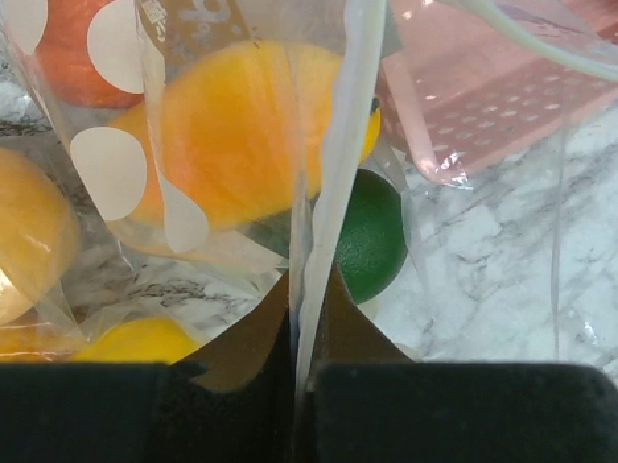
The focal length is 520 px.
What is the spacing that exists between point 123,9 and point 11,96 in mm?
94

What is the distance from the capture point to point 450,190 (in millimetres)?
333

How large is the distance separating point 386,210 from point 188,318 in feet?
0.43

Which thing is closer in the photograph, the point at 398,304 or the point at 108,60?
the point at 108,60

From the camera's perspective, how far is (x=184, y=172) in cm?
18.5

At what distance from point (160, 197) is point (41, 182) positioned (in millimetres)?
64

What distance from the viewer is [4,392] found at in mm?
34

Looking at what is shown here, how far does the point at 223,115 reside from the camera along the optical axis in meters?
0.18

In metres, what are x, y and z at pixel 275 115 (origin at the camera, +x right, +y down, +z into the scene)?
(-0.011, -0.040, 0.177)

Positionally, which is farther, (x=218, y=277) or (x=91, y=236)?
(x=218, y=277)

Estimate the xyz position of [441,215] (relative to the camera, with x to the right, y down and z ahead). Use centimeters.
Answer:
(8.7, -1.1, 33.6)

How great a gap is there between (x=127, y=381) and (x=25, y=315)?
8.49 inches

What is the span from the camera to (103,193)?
7.24 inches

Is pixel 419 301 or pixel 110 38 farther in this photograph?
pixel 419 301

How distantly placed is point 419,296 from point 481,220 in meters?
0.07

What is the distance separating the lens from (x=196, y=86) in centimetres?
17.9

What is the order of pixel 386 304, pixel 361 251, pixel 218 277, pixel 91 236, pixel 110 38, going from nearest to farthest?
pixel 110 38
pixel 361 251
pixel 91 236
pixel 218 277
pixel 386 304

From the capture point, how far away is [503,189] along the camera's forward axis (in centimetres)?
34.6

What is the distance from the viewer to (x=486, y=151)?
0.788 ft

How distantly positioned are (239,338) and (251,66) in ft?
0.38

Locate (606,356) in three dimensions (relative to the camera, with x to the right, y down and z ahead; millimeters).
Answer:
(257, 108, 436)

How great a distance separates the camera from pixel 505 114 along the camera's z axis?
0.26 meters

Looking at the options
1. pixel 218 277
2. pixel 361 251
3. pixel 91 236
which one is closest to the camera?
pixel 361 251
